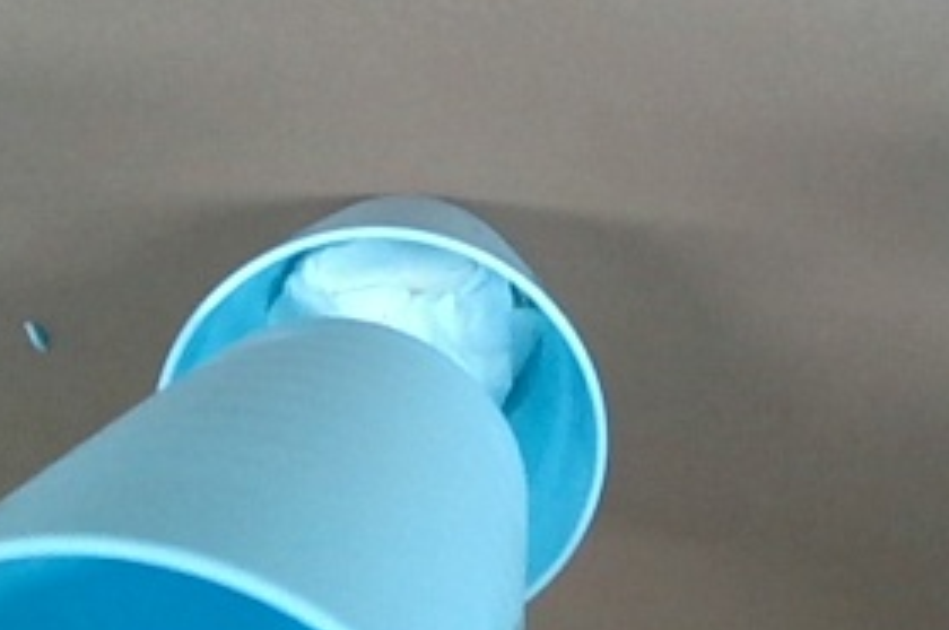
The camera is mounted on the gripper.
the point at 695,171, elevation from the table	0.0 in
